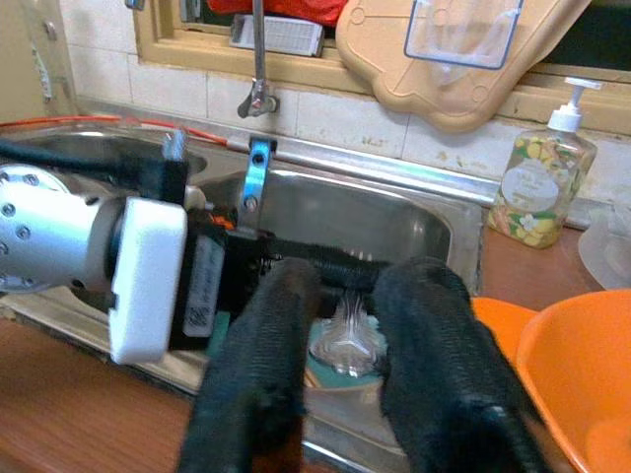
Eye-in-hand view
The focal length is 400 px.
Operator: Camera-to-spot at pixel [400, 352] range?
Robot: 7.9 cm
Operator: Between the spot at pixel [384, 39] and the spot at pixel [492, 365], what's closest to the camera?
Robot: the spot at pixel [492, 365]
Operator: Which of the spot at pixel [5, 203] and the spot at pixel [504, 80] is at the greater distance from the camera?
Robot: the spot at pixel [504, 80]
